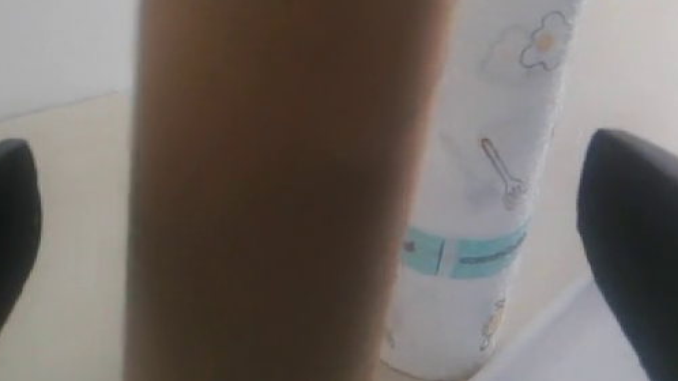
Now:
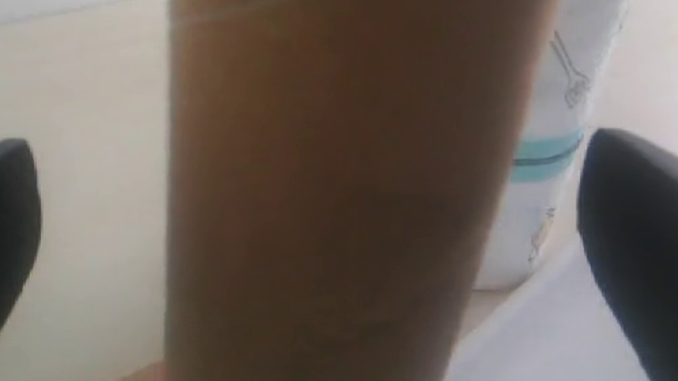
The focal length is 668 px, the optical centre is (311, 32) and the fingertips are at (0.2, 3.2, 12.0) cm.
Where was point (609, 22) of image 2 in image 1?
[539, 131]
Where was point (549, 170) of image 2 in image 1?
[493, 267]
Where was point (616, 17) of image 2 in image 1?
[546, 126]
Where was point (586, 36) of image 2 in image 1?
[517, 144]
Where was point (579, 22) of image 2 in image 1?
[509, 132]
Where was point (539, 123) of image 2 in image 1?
[480, 224]
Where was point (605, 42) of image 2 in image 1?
[537, 149]
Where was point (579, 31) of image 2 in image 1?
[510, 141]
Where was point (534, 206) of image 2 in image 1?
[481, 299]
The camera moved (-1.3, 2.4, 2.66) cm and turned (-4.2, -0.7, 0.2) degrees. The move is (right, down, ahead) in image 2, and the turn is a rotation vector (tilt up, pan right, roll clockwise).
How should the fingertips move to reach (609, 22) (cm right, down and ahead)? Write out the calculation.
Match in image 1: (539, 131)
Lens distortion: small
With the camera's turn undone = (539, 131) rotated by (4.2, 0.7, -0.2) degrees = (547, 81)
Parallax in x = 547 − 609 = -62 px
Pixels from centre = 547 − 311 = 236 px
Depth = (focal length × move right − pixels from centre × move ahead) ÷ parallax = (668 × (-1.3) − 236 × 2.66) ÷ (-62) = (-868.4 − 627.76) ÷ (-62) = -1496.16 ÷ (-62) = 24.1 cm
Right of the camera = (x − centre x) × depth ÷ focal length = (609 − 311) × 24.1 ÷ 668 = 10.8 cm
Down from the camera = (y − centre y) × depth ÷ focal length = (22 − 32) × 24.1 ÷ 668 = -0.4 cm
Offset = (right, down, depth) − fingertips = (10.8, -0.4, 24.1) − (0.2, 3.2, 12.0) = (10.6, -3.6, 12.1) cm
Between the fingers? no
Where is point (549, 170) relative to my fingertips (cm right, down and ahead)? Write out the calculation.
Match in image 1: (493, 267)
Lens distortion: small
With the camera's turn undone = (493, 267) rotated by (4.2, 0.7, -0.2) degrees = (498, 213)
Parallax in x = 498 − 549 = -51 px
Pixels from centre = 498 − 311 = 187 px
Depth = (focal length × move right − pixels from centre × move ahead) ÷ parallax = (668 × (-1.3) − 187 × 2.66) ÷ (-51) = (-868.4 − 497.42) ÷ (-51) = -1365.82 ÷ (-51) = 26.8 cm
Right of the camera = (x − centre x) × depth ÷ focal length = (549 − 311) × 26.8 ÷ 668 = 9.5 cm
Down from the camera = (y − centre y) × depth ÷ focal length = (170 − 32) × 26.8 ÷ 668 = 5.5 cm
Offset = (right, down, depth) − fingertips = (9.5, 5.5, 26.8) − (0.2, 3.2, 12.0) = (9.3, 2.3, 14.8) cm
Between the fingers? no
